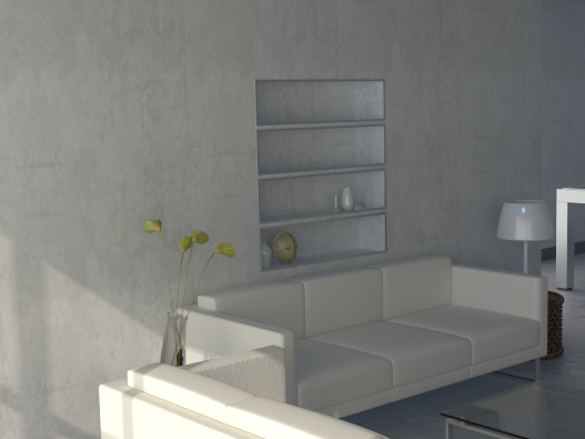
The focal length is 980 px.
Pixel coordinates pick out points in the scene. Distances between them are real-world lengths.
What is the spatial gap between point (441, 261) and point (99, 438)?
7.25ft

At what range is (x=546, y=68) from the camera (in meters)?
9.30

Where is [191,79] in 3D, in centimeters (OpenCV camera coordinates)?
(-49, -67, 472)

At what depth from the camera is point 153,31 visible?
180 inches

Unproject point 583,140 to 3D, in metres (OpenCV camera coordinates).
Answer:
(2.87, -0.78, 9.78)

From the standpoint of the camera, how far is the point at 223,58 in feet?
15.9

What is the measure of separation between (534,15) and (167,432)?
4.35m

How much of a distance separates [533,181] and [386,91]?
1510 millimetres

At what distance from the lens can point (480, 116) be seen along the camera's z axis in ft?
20.2

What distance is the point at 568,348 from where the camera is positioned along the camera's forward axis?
20.1ft

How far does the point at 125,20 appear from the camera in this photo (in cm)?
447

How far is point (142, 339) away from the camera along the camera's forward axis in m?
4.65

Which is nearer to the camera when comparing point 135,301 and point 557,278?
point 135,301

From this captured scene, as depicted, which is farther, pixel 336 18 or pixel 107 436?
pixel 336 18

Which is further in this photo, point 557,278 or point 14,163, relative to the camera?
point 557,278

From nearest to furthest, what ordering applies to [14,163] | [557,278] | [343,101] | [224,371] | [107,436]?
[107,436] < [224,371] < [14,163] < [343,101] < [557,278]

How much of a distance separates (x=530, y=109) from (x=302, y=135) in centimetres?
181

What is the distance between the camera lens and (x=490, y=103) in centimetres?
621

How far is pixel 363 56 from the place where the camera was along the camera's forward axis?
17.9 ft

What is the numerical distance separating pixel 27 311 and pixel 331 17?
2.26 metres

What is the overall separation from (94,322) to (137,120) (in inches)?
37.3

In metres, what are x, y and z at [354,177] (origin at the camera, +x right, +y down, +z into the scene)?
(0.36, -0.25, 5.78)

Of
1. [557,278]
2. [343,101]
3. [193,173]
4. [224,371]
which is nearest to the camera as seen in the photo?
[224,371]
